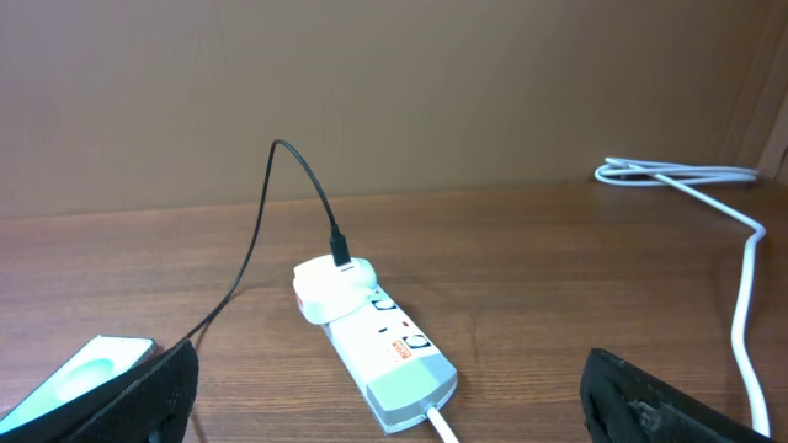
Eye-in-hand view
**Side of the phone at (107, 356) with respect to the end effector: left or right?**
left

